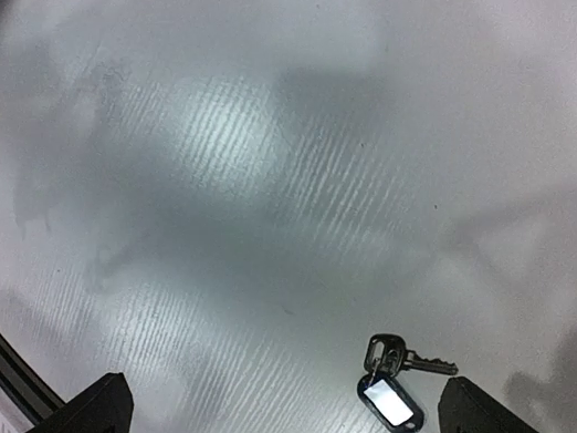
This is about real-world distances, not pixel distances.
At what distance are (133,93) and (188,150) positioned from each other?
2.74 inches

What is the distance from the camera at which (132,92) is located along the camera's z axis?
0.249 meters

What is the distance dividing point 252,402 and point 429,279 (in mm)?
127

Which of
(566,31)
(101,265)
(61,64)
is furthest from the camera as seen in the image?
(61,64)

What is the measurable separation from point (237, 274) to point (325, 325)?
5.9 centimetres

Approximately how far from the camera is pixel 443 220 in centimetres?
18.8

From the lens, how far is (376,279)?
0.644 feet

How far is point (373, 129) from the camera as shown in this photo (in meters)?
0.201

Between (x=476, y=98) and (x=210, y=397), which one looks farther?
(x=210, y=397)

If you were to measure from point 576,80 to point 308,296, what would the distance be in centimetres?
20.5

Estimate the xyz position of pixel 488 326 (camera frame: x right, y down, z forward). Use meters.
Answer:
(0.107, 0.059, 0.178)

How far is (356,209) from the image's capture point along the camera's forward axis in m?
0.201

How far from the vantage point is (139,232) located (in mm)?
239

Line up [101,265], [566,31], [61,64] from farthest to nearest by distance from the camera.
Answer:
[61,64]
[101,265]
[566,31]

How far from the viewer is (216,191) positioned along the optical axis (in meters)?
0.225

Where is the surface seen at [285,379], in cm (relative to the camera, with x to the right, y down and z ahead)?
(-0.2, 9.4, 20.6)

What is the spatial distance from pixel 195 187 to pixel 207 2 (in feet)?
0.442

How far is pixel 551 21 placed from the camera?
17.3 centimetres

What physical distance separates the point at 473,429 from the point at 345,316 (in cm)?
12.6

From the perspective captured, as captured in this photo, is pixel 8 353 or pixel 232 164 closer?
pixel 232 164

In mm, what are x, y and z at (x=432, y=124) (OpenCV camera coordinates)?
(79, -50, 192)

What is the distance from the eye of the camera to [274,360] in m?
0.209
